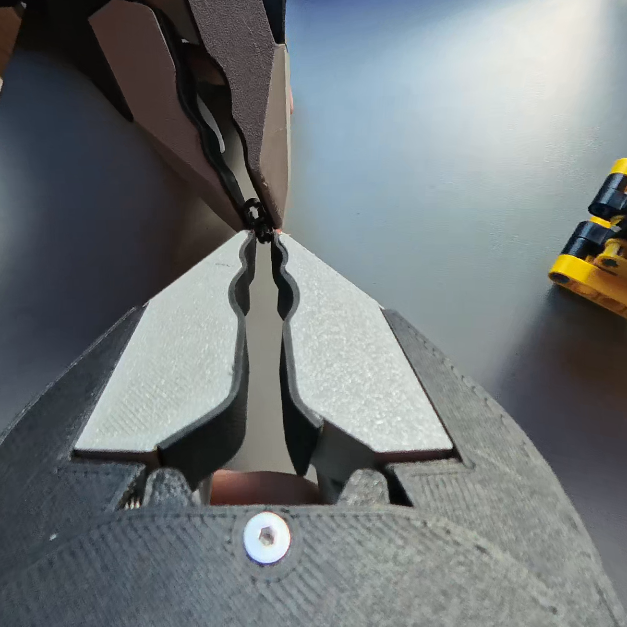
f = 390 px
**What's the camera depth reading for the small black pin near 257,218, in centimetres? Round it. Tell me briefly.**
15 centimeters or so.

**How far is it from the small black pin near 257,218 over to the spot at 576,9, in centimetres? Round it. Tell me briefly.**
23 centimeters

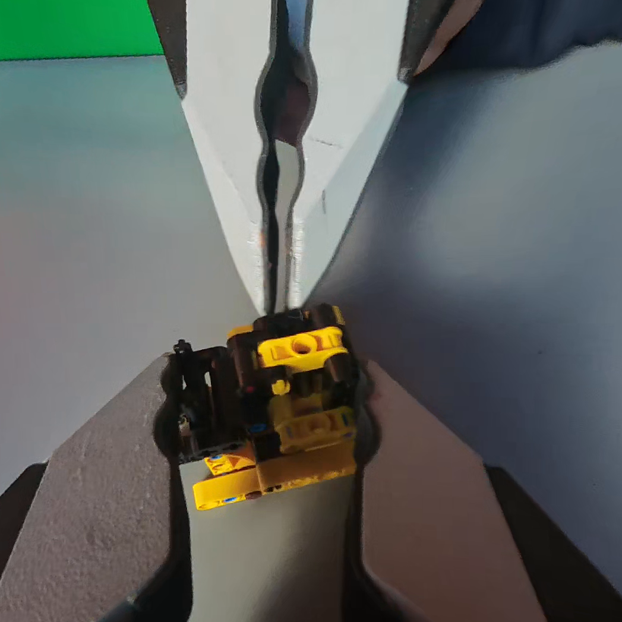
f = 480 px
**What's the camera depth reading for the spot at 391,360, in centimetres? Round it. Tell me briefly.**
19 centimeters or so.

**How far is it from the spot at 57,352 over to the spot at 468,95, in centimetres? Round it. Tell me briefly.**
24 centimeters

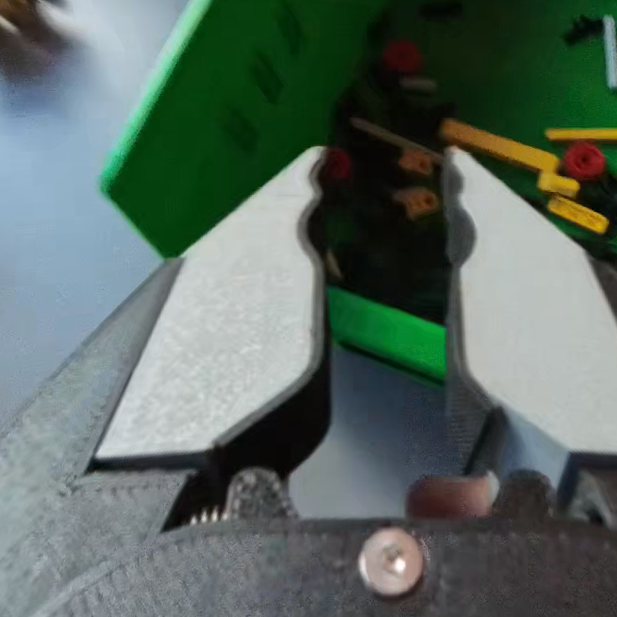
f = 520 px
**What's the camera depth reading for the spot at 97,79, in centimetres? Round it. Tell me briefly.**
29 centimeters or so.

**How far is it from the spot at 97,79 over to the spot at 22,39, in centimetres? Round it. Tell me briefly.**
6 centimeters

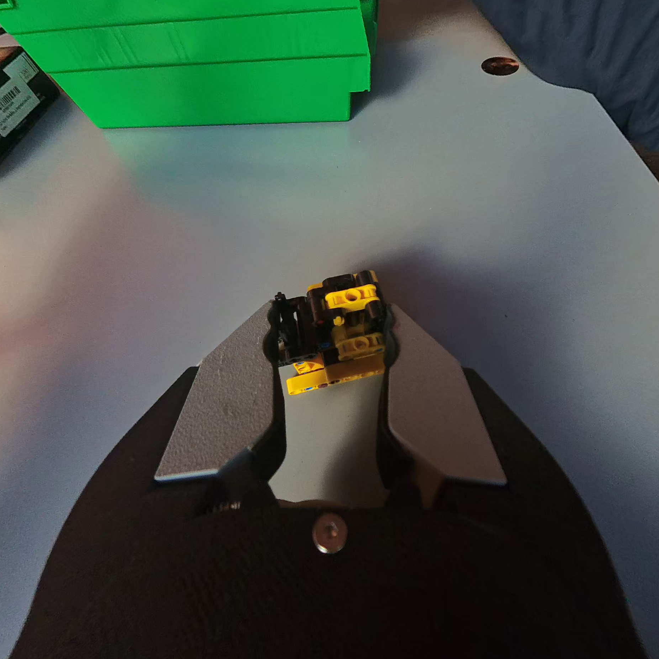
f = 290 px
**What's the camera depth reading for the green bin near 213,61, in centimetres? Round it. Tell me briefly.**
24 centimeters or so.

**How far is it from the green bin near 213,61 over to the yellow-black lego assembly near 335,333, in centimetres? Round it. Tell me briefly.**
26 centimeters

